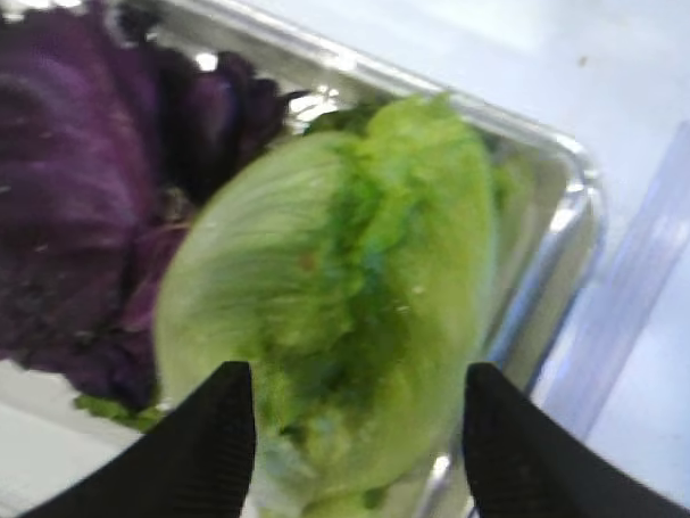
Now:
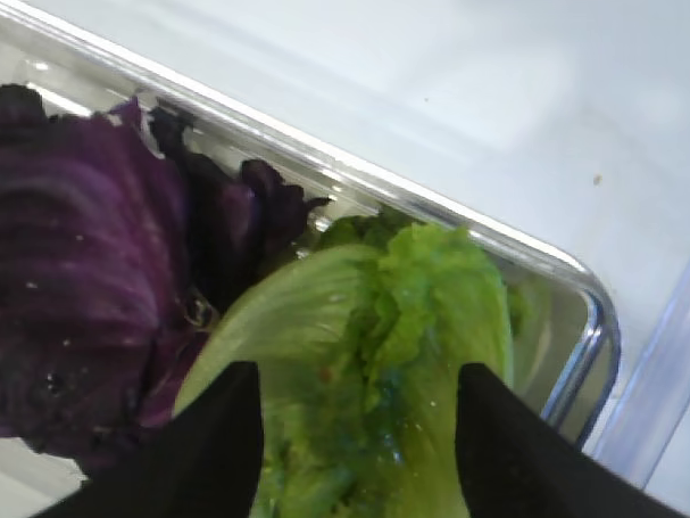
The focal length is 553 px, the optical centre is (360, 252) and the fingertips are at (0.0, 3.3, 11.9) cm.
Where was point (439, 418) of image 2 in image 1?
[423, 299]
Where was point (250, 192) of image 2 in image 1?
[225, 83]
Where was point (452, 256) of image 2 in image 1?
[434, 130]
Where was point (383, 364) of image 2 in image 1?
[365, 250]
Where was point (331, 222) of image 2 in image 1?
[308, 124]
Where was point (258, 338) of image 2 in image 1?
[237, 229]
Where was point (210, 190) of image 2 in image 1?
[183, 84]
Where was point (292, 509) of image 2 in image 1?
[282, 401]
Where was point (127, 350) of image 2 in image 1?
[105, 251]
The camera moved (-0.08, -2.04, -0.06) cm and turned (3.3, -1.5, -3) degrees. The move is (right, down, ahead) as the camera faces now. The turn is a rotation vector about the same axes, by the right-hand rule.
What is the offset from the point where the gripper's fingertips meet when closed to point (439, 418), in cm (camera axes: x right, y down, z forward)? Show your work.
Match in image 1: (423, 299)
Lens distortion: small
Without the rotation = (423, 299) rotated by (-3.3, 1.5, 3) degrees = (435, 335)
Parallax in y = 335 - 418 = -83 px
Pixels from centre = 335 - 252 = 83 px
Depth = (focal length * move down - pixels from centre * move ahead) / parallax = (553 * (-2.04) - 83 * (-0.06)) / (-83) = (-1128.12 - (-4.98)) / (-83) = -1123.14 / (-83) = 13.5 cm
Right of the camera = (x - centre x) * depth / focal length = (439 - 360) * 13.5 / 553 = 1.9 cm
Down from the camera = (y - centre y) * depth / focal length = (418 - 252) * 13.5 / 553 = 4.1 cm
Offset = (right, down, depth) - fingertips = (1.9, 4.1, 13.5) - (0.0, 3.3, 11.9) = (1.9, 0.8, 1.6) cm
Between the fingers? maybe
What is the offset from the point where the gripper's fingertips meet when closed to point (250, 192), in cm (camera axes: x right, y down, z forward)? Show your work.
Match in image 1: (225, 83)
Lens distortion: small
Without the rotation = (225, 83) rotated by (-3.3, 1.5, 3) degrees = (250, 112)
Parallax in y = 112 - 192 = -80 px
Pixels from centre = 112 - 252 = -140 px
Depth = (focal length * move down - pixels from centre * move ahead) / parallax = (553 * (-2.04) - (-140) * (-0.06)) / (-80) = (-1128.12 - 8.4) / (-80) = -1136.52 / (-80) = 14.2 cm
Right of the camera = (x - centre x) * depth / focal length = (250 - 360) * 14.2 / 553 = -2.8 cm
Down from the camera = (y - centre y) * depth / focal length = (192 - 252) * 14.2 / 553 = -1.5 cm
Offset = (right, down, depth) - fingertips = (-2.8, -1.5, 14.2) - (0.0, 3.3, 11.9) = (-2.8, -4.8, 2.3) cm
Between the fingers? no
